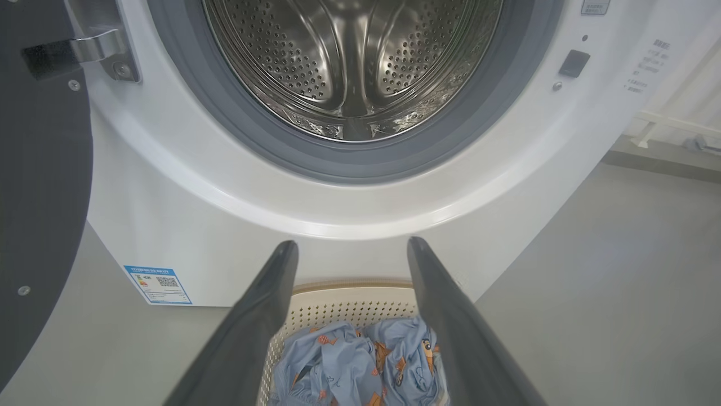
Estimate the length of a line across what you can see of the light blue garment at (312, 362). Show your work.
Real span ≈ 12.5 cm
Opposite edges: (278, 362), (375, 364)
Span in the image = √((375 - 278)² + (364 - 362)²) = 97 px
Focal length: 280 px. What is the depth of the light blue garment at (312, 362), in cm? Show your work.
Depth = focal length · real span / span in the image = 280 · 12.5 / 97 = 36.1 cm
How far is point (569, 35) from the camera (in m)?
0.225
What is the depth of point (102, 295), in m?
0.450
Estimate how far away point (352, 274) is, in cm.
41.0
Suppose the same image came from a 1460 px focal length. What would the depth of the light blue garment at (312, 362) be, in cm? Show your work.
Depth = focal length · real span / span in the image = 1460 · 12.5 / 97 = 188.1 cm
